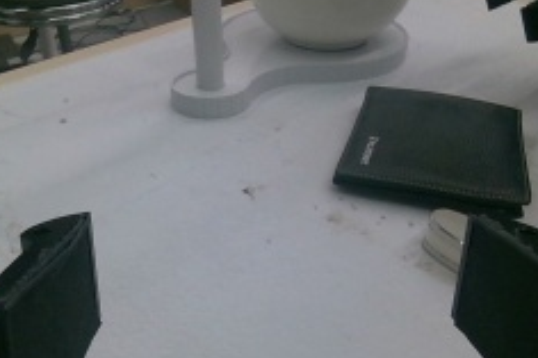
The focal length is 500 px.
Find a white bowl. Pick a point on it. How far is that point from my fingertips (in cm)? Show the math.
Where the fingertips would meet: pixel (274, 270), depth ≈ 11.4 cm
White bowl: pixel (327, 3), depth ≈ 36.1 cm
Ahead = object depth - fingertip depth = 36.1 - 11.4 = 24.7 cm
Right of the fingertips ≈ 5.9 cm
Down from the fingertips ≈ -17.9 cm
Distance = √(ahead² + right² + down²) = √(24.7² + 5.9² + (-17.9)²) = 31.1 cm
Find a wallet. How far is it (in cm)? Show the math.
Location: (436, 144)
Edges: (352, 135), (525, 165)
Size in pixels = √((525 - 352)² + (165 - 135)²) = 176 px
Real size ≈ 9.5 cm
Distance = focal length · real size / size in pixels = 500 · 9.5 / 176 = 27.0 cm
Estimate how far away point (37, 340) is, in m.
0.078
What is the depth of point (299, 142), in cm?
31.9
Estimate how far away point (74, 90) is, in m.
0.388
